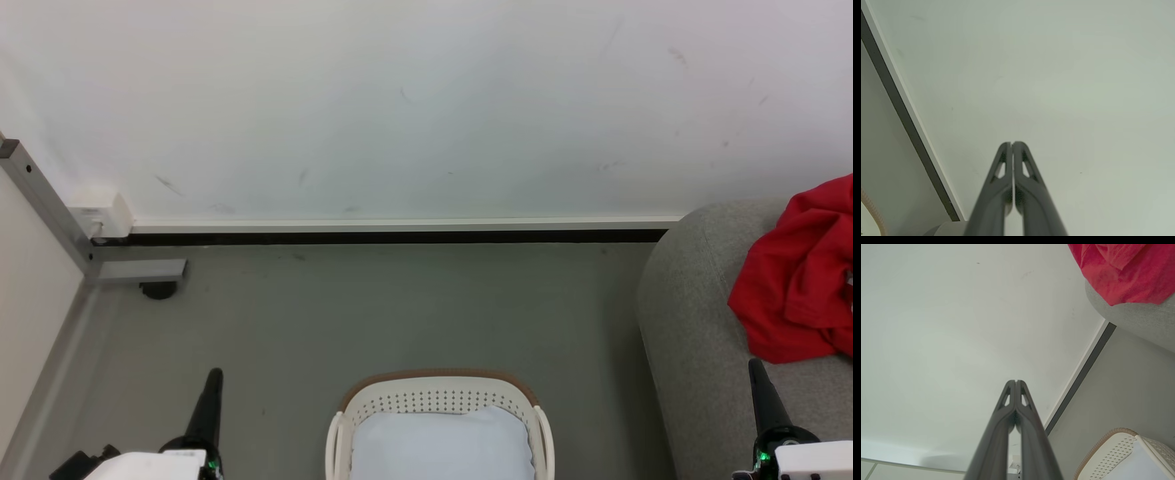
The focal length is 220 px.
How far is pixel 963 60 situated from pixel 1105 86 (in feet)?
1.374

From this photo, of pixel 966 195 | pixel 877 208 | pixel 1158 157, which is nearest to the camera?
pixel 877 208

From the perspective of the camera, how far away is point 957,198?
899 millimetres

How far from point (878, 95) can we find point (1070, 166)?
675mm

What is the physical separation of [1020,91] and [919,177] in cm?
48.9

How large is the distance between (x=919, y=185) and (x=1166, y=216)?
0.973 m

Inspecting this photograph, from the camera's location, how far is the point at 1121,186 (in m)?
0.818

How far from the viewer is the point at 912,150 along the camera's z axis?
30.60 inches

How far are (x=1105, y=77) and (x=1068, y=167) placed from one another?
0.333 meters

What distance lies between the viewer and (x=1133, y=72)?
25.19 inches

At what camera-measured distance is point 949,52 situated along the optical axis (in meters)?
0.638

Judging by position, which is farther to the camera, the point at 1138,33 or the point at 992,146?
the point at 992,146

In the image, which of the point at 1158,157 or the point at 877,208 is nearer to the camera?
the point at 877,208

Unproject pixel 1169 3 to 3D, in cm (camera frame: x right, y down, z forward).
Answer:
(37.2, -28.2, 56.1)

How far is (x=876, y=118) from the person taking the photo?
639 millimetres

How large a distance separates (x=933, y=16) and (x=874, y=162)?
440 millimetres

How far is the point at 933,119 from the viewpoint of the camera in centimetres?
74.1

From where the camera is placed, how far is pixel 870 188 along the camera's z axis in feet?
1.879

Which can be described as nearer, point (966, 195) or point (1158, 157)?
point (1158, 157)

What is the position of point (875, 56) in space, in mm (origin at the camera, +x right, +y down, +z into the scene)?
(-427, -186, 647)

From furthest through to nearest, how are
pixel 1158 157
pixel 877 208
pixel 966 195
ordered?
pixel 966 195 > pixel 1158 157 > pixel 877 208

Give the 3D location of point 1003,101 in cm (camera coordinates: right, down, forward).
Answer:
(-4.5, -5.3, 69.7)

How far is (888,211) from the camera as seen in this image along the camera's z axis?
2.041 feet
